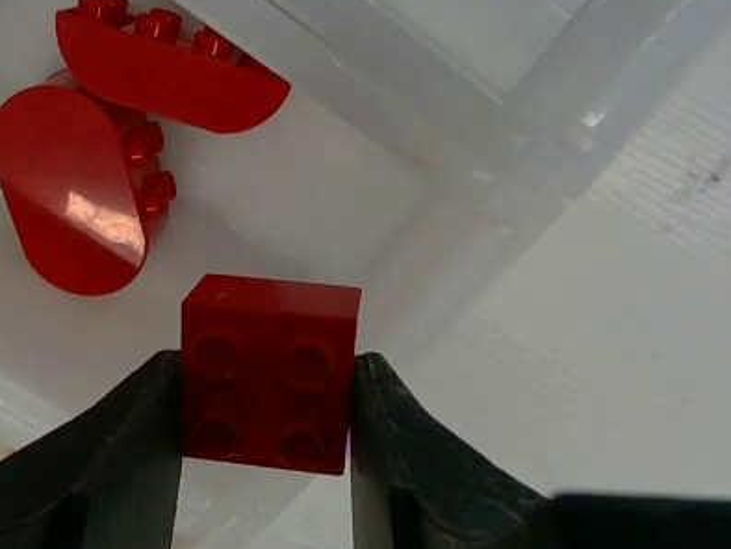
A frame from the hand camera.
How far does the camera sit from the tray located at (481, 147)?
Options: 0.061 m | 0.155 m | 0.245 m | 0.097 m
0.155 m
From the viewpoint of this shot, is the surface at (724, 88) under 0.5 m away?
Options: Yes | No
Yes
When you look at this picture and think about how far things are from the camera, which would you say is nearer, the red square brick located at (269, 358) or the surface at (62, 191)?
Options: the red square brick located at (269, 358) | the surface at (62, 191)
the red square brick located at (269, 358)
